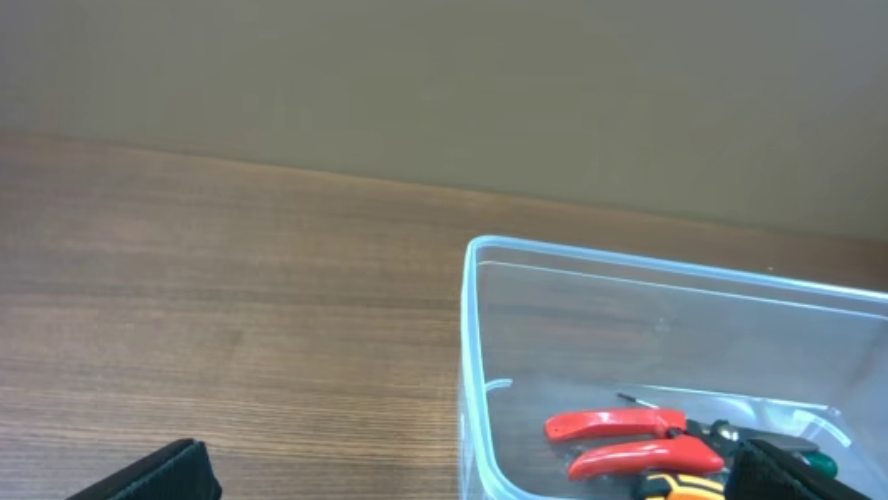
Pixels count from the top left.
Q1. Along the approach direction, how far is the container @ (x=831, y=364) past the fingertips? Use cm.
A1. 25.1 cm.

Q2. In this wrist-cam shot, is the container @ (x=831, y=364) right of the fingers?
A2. Yes.

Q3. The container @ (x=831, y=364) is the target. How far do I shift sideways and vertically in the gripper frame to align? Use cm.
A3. 25.6 cm right, 15.8 cm down.

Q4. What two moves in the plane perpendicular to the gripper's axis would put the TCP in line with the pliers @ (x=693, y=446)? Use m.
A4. 0.126 m right, 0.156 m down.

